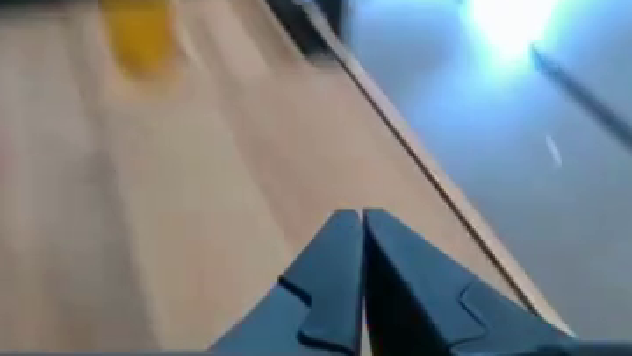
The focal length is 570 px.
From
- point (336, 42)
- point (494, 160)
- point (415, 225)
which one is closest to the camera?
point (415, 225)

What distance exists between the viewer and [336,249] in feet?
0.281

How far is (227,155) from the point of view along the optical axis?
396 mm

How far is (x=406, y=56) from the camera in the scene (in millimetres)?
2044

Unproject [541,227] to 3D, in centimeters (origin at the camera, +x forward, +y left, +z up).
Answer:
(153.9, -60.0, -12.9)

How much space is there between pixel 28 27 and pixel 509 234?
1285 millimetres

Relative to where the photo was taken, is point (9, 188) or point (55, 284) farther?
point (9, 188)

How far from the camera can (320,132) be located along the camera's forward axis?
41.8cm

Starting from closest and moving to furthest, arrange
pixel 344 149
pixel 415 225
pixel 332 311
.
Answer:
1. pixel 332 311
2. pixel 415 225
3. pixel 344 149

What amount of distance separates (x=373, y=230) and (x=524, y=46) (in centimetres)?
225.8

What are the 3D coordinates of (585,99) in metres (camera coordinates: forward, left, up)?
(1.947, -0.923, 0.272)

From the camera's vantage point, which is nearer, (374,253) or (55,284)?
(374,253)

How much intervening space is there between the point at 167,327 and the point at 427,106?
5.362ft

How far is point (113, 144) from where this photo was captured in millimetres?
393

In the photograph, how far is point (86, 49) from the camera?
0.533 m

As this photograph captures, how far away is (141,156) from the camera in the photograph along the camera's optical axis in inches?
15.28

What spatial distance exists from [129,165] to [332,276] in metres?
0.332

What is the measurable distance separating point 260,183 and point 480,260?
0.483 feet

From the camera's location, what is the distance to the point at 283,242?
0.353 metres

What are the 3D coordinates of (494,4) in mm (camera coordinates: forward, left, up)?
(2348, -745, 728)

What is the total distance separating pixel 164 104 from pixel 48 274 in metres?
0.142

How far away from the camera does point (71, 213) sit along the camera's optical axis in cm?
40.6

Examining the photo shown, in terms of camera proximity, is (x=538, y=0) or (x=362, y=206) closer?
(x=362, y=206)
